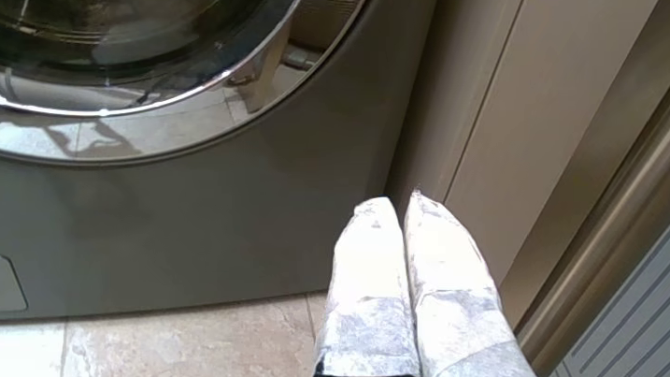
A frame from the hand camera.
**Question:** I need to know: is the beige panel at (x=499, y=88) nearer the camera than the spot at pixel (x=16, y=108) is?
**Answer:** No.

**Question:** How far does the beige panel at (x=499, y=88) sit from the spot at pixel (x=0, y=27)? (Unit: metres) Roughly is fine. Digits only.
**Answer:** 0.47

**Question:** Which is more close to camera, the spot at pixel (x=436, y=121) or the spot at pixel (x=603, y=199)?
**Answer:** spot at pixel (x=603, y=199)

